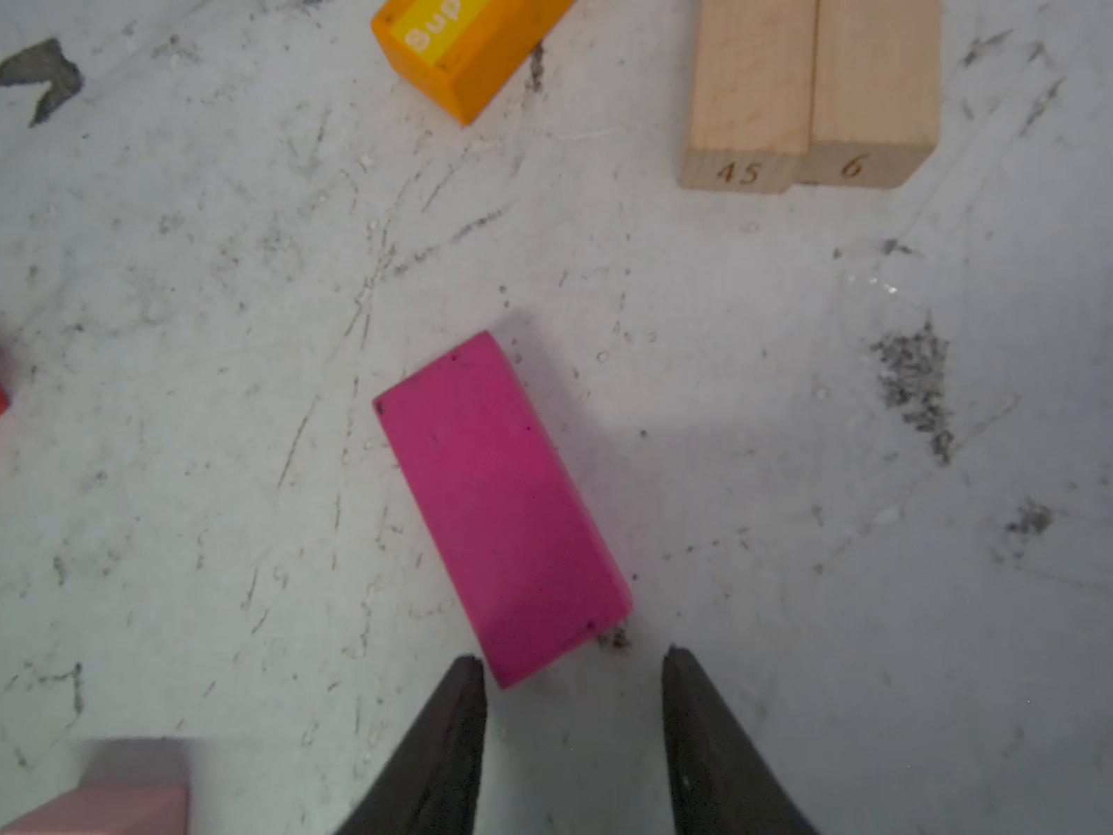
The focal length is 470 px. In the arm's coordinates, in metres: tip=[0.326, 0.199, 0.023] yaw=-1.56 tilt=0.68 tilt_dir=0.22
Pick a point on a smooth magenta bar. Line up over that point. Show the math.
Smooth magenta bar: pixel (499, 501)
Going straight down, the gripper lands at: (567, 663)
Offset right in the picture ≈ -0.012 m
Offset up in the picture ≈ 0.032 m
Picture right, in the arm's axes = (cos(yaw), sin(yaw)) = (cos(-1.56), sin(-1.56)) = (0.011, -1.000)
Picture up, in the arm's axes = (-sin(yaw), cos(yaw)) = (1.000, 0.011)
Move = offset right × picture right + offset up × picture up = -0.012 × (0.011, -1.000) + 0.032 × (1.000, 0.011) = (0.032, 0.012) m
Goal = tip + move = (0.326, 0.199) + (0.032, 0.012) = (0.358, 0.211) m
Distance to move = √(0.032² + 0.012²) = 0.034 m
Lined up before the move (within 0.02 m)? 0.034 ≥ 0.02, so no
